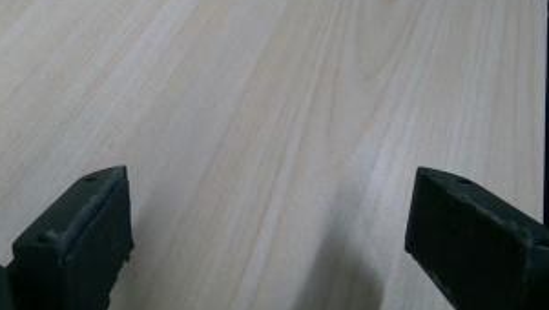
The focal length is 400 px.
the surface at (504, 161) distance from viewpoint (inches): 5.7
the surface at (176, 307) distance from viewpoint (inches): 3.9
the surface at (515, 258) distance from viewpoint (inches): 2.6
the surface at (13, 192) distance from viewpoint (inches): 4.1
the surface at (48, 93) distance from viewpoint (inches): 4.7
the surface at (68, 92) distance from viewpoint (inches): 4.7
